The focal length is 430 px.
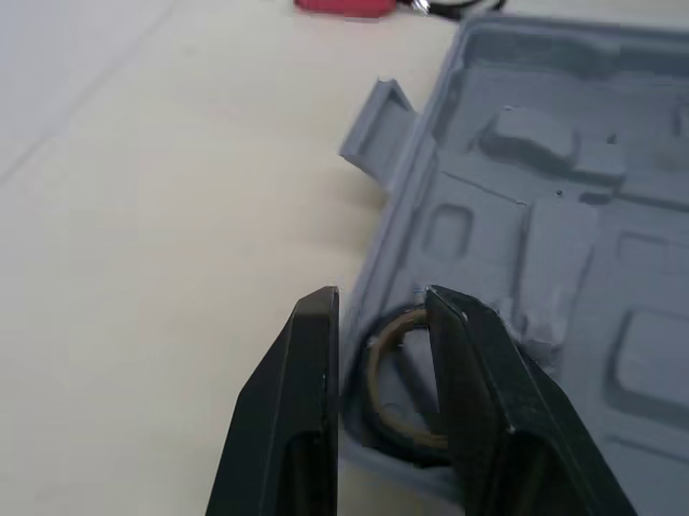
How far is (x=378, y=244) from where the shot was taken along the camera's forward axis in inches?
4.97

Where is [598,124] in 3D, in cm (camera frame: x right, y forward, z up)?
(9.8, 16.4, 5.3)

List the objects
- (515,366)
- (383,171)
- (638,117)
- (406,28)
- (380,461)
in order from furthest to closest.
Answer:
(406,28) → (638,117) → (383,171) → (380,461) → (515,366)

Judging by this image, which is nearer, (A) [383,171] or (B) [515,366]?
(B) [515,366]

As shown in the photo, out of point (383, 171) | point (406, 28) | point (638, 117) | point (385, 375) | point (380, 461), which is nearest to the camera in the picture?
point (380, 461)

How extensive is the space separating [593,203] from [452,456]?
106 millimetres

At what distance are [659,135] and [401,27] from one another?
13.5 cm

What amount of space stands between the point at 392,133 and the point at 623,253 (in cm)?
8.3

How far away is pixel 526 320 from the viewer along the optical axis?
11.7 cm

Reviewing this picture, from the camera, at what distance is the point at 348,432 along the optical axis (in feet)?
0.318

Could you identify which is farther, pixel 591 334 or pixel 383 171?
pixel 383 171

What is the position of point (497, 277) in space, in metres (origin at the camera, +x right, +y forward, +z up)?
(0.045, 0.127, -0.006)

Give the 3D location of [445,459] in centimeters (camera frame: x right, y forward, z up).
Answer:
(2.2, 9.2, -4.4)

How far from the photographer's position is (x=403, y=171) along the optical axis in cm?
14.3

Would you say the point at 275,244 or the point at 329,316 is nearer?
the point at 329,316

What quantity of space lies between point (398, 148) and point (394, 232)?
0.034m

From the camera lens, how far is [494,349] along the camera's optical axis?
0.227 feet

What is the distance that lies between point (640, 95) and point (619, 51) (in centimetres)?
2.2

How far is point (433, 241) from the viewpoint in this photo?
13.7 centimetres

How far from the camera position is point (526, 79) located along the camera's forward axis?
0.600ft

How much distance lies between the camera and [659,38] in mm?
170

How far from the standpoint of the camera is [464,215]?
142mm

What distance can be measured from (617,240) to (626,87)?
8.3 centimetres
